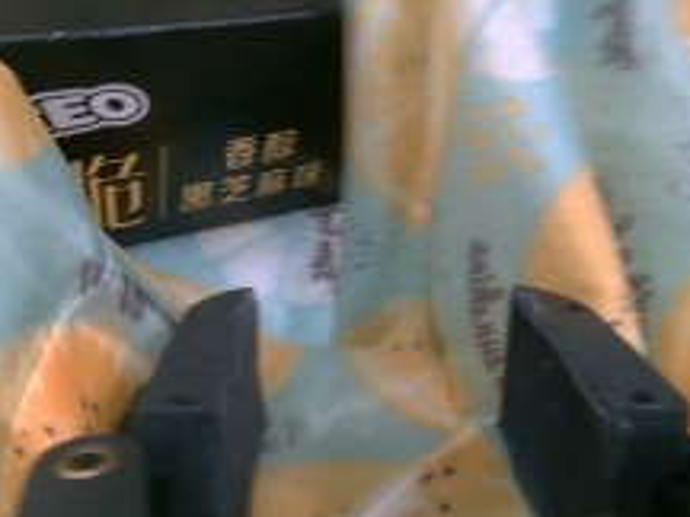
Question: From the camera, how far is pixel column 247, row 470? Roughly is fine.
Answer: Maybe 3 in.

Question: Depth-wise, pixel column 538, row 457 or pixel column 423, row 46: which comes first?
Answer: pixel column 538, row 457

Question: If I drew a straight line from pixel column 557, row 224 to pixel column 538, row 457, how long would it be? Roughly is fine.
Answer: Estimated: 1 in.

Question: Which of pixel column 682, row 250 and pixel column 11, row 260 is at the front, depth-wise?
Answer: The nearer one is pixel column 11, row 260.

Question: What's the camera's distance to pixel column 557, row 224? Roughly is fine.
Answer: Pixel column 557, row 224 sits about 4 in away.

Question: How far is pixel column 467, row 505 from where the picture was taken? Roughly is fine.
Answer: Roughly 3 in from the viewpoint.

